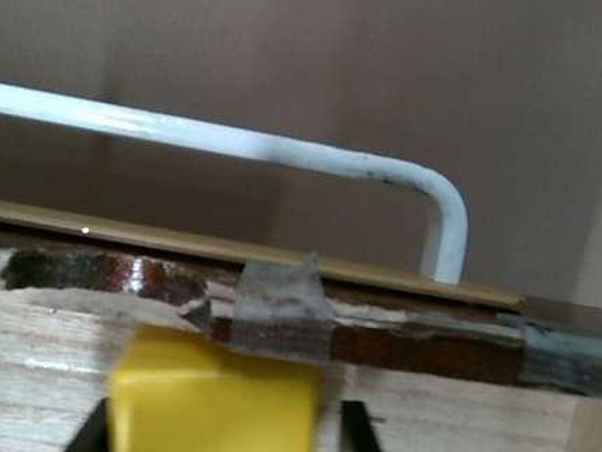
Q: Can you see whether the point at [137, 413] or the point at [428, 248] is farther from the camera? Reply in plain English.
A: It would be the point at [428, 248].
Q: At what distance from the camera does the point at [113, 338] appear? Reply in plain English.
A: Maybe 172 millimeters.
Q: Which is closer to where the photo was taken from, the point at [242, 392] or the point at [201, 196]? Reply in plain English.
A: The nearer one is the point at [242, 392].
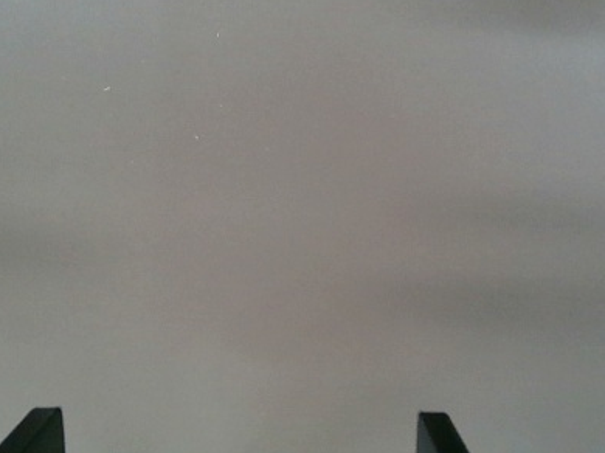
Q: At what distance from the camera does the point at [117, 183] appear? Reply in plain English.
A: Maybe 557 millimeters.
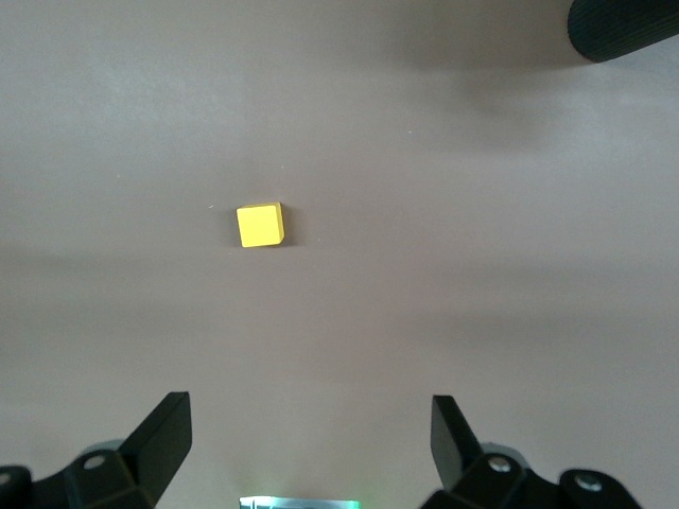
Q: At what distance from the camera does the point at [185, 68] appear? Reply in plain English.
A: Maybe 520 millimeters.
